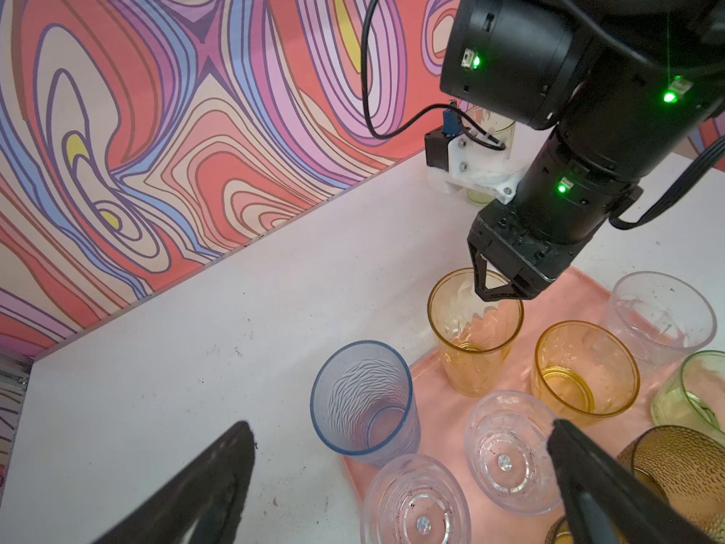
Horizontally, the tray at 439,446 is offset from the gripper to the right.
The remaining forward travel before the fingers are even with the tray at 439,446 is 6.0 inches.
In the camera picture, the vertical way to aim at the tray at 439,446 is down.
